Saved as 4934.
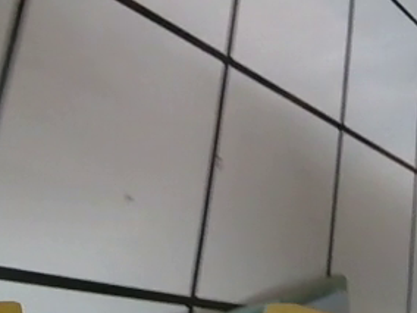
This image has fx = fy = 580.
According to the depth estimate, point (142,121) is 21 centimeters from the camera.
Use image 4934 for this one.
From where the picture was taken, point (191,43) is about 23 centimeters away.
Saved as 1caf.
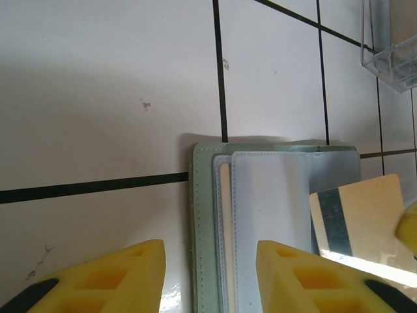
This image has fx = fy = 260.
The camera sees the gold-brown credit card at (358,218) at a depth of 15 centimeters.
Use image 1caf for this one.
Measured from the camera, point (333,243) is 16 centimeters away.
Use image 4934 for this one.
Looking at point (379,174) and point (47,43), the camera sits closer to point (47,43).
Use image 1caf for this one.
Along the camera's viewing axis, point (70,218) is 9 centimeters out.
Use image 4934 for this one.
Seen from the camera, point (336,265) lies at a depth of 31 centimeters.
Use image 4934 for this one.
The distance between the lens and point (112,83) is 20 centimeters.
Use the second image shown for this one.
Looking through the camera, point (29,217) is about 8 centimeters away.
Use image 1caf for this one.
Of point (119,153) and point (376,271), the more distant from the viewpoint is point (376,271).
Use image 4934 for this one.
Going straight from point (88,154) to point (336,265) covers 17 centimeters.
